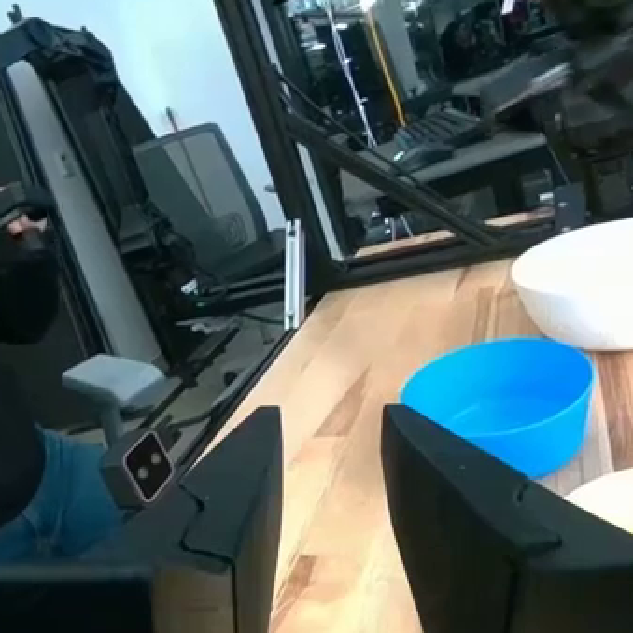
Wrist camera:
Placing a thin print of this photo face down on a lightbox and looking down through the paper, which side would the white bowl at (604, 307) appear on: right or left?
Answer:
left
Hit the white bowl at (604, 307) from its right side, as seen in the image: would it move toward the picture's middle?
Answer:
yes
